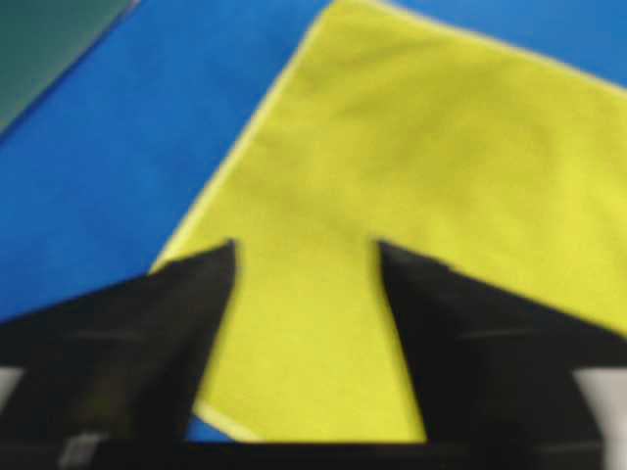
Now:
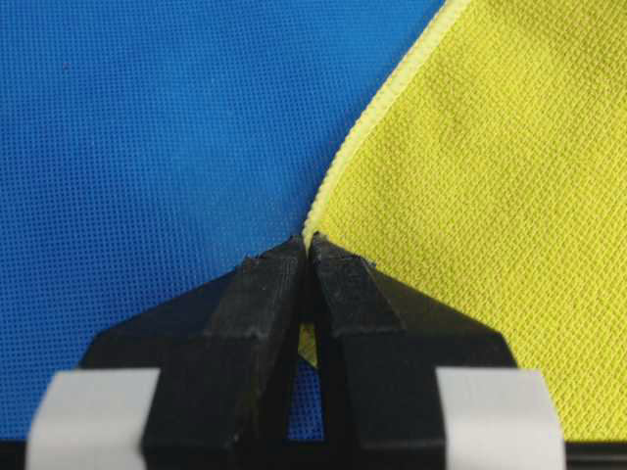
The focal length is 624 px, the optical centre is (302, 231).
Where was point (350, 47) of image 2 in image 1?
[150, 222]
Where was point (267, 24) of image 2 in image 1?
[103, 217]
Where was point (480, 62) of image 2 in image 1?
[223, 218]
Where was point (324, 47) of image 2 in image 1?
[136, 224]
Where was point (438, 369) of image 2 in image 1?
on the gripper
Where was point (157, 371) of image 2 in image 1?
on the gripper
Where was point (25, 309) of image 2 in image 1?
out of view
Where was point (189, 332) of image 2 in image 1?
on the gripper
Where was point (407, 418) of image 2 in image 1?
on the gripper
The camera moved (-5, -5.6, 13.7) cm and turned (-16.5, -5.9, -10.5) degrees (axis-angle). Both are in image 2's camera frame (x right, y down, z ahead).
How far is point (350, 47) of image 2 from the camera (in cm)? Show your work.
Match in image 1: (150, 222)
Lens distortion: small
With the camera's turn undone = (150, 222) rotated by (16.5, 5.9, 10.5) degrees = (232, 16)
Parallax in x = 232 - 350 = -118 px
Pixels from centre = 232 - 302 = -70 px
Depth = (focal length · move right - pixels from centre · move ahead) / parallax = (624 · (-5) - (-70) · 13.7) / (-118) = (-3120 - (-959)) / (-118) = -2161 / (-118) = 18.3 cm
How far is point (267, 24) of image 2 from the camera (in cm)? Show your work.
Match in image 1: (103, 217)
Lens distortion: small
With the camera's turn undone = (103, 217) rotated by (16.5, 5.9, 10.5) degrees = (185, 2)
Parallax in x = 185 - 267 = -82 px
Pixels from centre = 185 - 302 = -117 px
Depth = (focal length · move right - pixels from centre · move ahead) / parallax = (624 · (-5) - (-117) · 13.7) / (-82) = (-3120 - (-1602.9)) / (-82) = -1517.1 / (-82) = 18.5 cm
